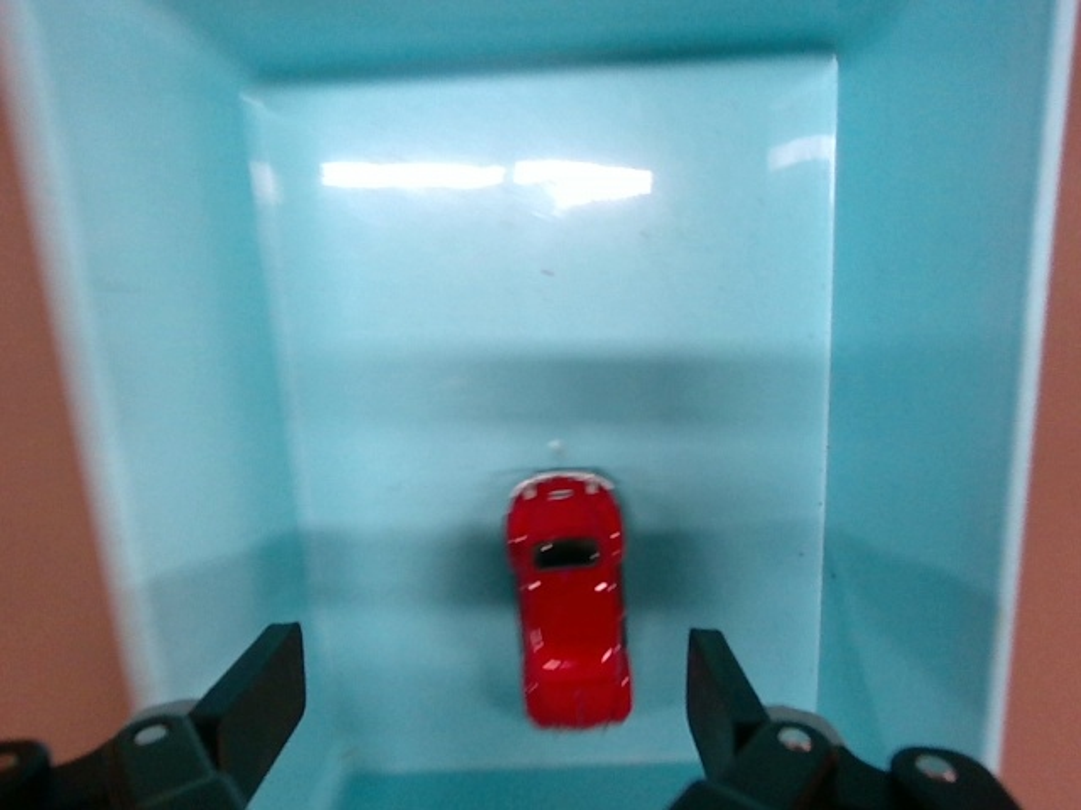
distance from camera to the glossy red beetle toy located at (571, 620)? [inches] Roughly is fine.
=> Its depth is about 10 inches.
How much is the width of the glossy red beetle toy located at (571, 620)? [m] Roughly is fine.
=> Around 0.04 meters, I'd say.
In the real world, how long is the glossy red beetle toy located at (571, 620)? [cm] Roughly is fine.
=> Estimated 10 centimeters.
